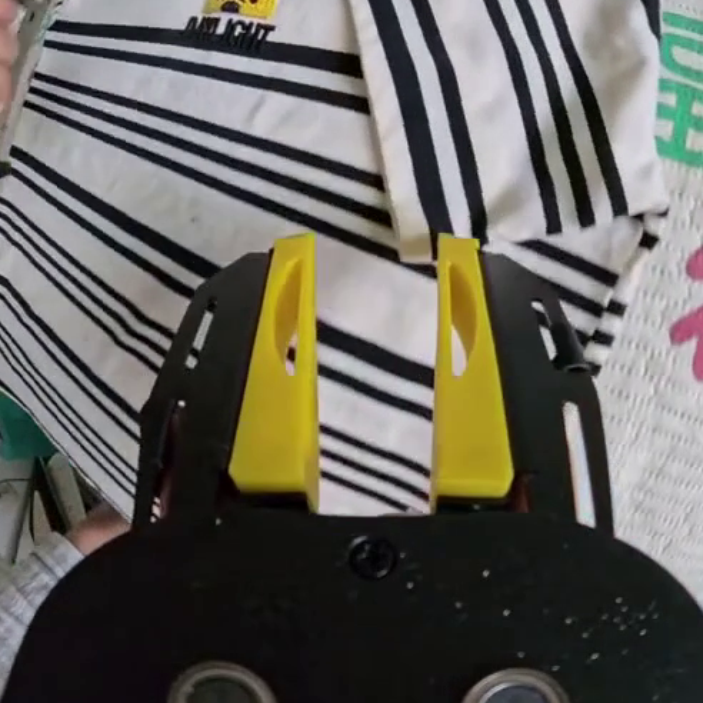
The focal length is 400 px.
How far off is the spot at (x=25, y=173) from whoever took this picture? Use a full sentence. From where the picture was taken, the spot at (x=25, y=173) is about 11.9 in away.
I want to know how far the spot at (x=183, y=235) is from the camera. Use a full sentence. The spot at (x=183, y=235) appears at a camera distance of 9.2 in.
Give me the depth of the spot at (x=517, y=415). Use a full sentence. The picture puts the spot at (x=517, y=415) at a depth of 2.8 in.
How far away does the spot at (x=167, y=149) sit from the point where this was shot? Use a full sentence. Looking through the camera, the spot at (x=167, y=149) is about 8.9 in away.
